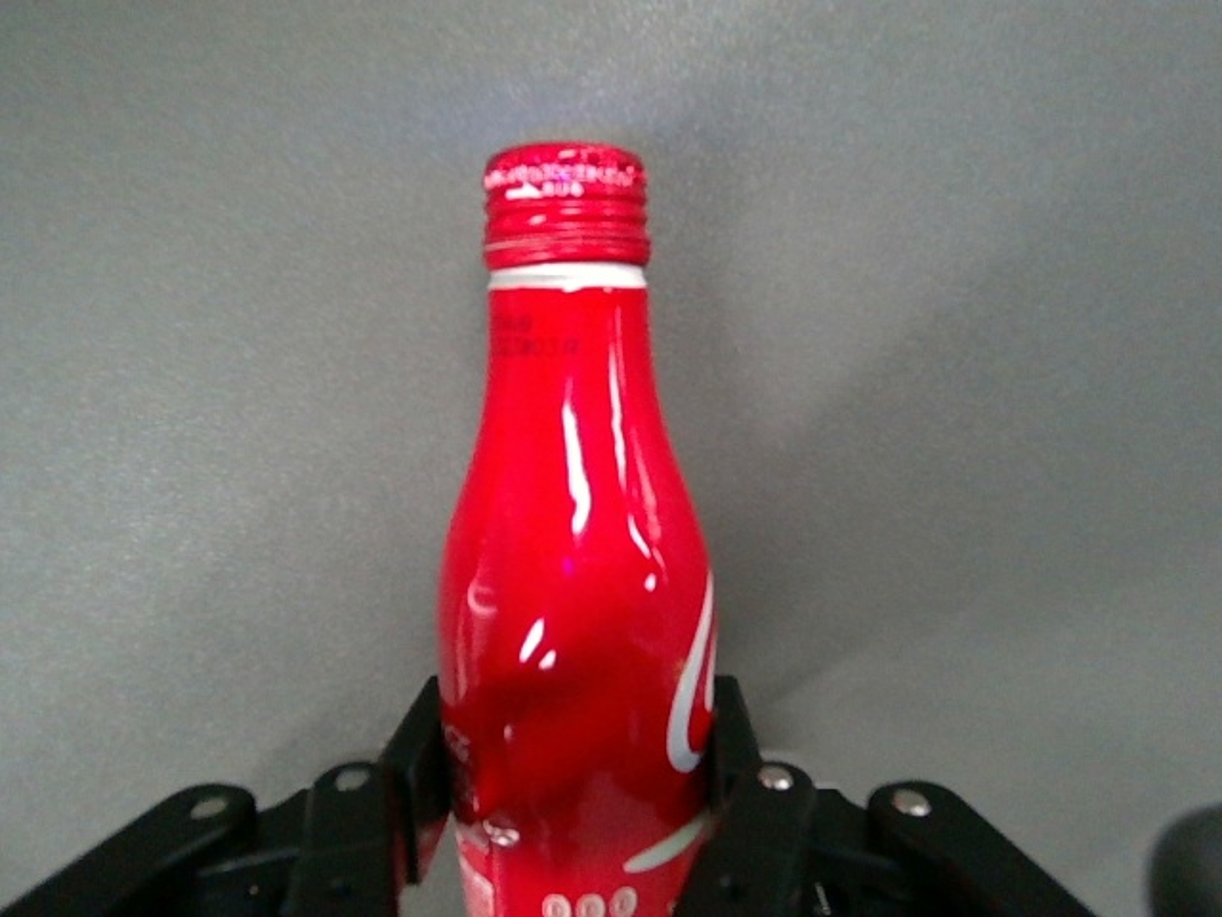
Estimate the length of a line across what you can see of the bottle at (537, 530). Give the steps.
Physical size ~ 4.1 cm
Edge pixels: (451, 530), (699, 530)
Size in the image = 699 - 451 = 248 px
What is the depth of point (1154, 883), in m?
0.186
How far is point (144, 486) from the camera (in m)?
0.156
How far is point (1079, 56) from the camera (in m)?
0.150
